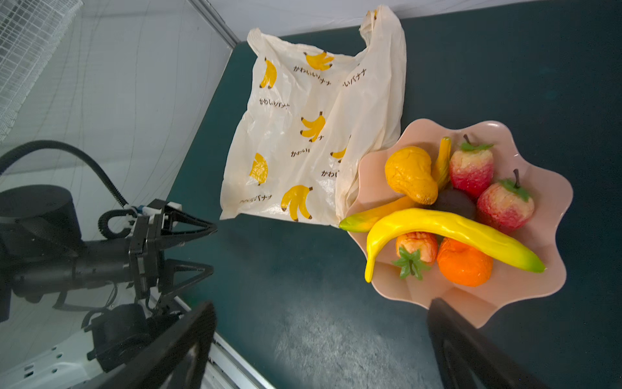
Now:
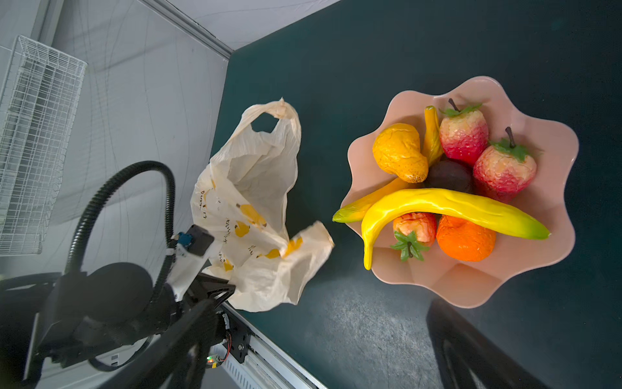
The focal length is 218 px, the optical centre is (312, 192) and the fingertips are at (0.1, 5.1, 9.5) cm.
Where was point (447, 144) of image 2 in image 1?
[457, 174]
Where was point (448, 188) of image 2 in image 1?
[458, 214]
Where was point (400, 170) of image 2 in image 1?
[412, 189]
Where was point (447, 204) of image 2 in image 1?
[456, 228]
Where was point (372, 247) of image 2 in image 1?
[374, 259]
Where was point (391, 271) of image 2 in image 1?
[389, 286]
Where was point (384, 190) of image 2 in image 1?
[390, 206]
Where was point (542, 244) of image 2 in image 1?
[536, 277]
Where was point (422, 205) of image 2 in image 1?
[432, 226]
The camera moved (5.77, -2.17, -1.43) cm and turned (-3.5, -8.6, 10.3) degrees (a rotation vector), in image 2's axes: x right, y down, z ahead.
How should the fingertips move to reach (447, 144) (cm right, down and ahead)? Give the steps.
Match in image 1: (457, 174)
Lens distortion: small
With the camera's turn undone = (457, 174) rotated by (3.5, 8.6, -10.3) degrees = (504, 125)
Shift in x = 504 - 447 = 57 px
Pixels from centre = 504 - 312 = 192 px
Depth = (focal length * move right - pixels from centre * move ahead) / shift = (218 * 5.77 - 192 * (-1.43)) / 57 = (1257.86 - (-274.56)) / 57 = 1532.42 / 57 = 26.9 cm
Right of the camera ≈ 16.7 cm
Down from the camera ≈ -5.5 cm
Offset = (right, down, depth) - fingertips = (16.7, -5.5, 26.9) - (0.1, 5.1, 9.5) = (16.6, -10.6, 17.4) cm
Would the fingertips close on that exact spot? no
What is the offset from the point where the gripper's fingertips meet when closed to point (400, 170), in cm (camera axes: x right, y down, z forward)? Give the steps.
Match in image 1: (412, 189)
Lens distortion: small
With the camera's turn undone = (412, 189) rotated by (3.5, 8.6, -10.3) degrees = (452, 152)
Shift in x = 452 - 400 = 52 px
Pixels from centre = 452 - 312 = 140 px
Depth = (focal length * move right - pixels from centre * move ahead) / shift = (218 * 5.77 - 140 * (-1.43)) / 52 = (1257.86 - (-200.2)) / 52 = 1458.06 / 52 = 28.0 cm
Right of the camera ≈ 11.3 cm
Down from the camera ≈ -2.6 cm
Offset = (right, down, depth) - fingertips = (11.3, -2.6, 28.0) - (0.1, 5.1, 9.5) = (11.2, -7.7, 18.5) cm
Would the fingertips close on that exact spot? no
